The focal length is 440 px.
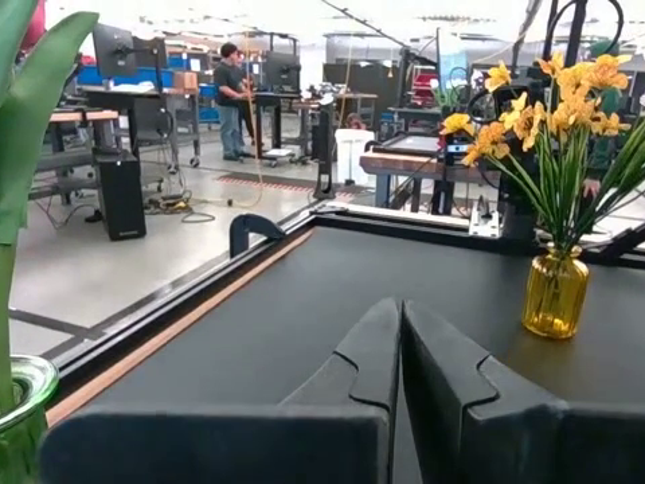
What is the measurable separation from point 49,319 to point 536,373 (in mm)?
2473

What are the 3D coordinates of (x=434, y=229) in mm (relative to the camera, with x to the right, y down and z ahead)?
(199, -23, 756)

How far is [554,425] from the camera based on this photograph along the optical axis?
0.037m

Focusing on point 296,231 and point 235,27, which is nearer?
point 296,231

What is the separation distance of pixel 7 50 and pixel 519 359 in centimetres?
43.8

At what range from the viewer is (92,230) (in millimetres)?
3526

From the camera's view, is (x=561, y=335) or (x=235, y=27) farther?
(x=235, y=27)

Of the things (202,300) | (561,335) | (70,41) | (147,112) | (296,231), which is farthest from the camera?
(147,112)

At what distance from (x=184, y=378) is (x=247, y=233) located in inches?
14.09

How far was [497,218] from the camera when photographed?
2.579 feet

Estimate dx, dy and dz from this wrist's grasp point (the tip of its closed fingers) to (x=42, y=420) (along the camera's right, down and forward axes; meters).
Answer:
(-0.131, 0.051, 0.074)

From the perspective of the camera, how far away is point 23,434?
17.3cm

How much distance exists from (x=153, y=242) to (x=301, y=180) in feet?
6.931

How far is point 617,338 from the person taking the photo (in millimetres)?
450

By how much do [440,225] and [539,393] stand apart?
74.6 cm

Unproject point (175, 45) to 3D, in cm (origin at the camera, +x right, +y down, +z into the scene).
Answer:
(-157.9, -213.2, 487.1)

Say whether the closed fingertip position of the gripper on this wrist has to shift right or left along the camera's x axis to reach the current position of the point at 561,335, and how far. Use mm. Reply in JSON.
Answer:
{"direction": "right", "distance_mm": 239}

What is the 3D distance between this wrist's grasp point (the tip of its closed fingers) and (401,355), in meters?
0.021

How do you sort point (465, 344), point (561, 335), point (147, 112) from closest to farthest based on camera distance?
1. point (465, 344)
2. point (561, 335)
3. point (147, 112)

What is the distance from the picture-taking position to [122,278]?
107.83 inches

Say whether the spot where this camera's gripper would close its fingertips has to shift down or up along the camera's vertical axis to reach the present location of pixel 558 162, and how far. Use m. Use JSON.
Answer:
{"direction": "up", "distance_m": 0.100}

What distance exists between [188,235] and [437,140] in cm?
210.6

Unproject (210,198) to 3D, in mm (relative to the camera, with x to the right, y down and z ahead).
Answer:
(-1073, -422, 4336)

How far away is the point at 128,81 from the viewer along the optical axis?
4.213m

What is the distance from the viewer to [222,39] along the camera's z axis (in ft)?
16.649

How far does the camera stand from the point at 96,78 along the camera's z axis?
13.045 ft

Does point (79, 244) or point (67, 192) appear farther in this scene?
point (67, 192)
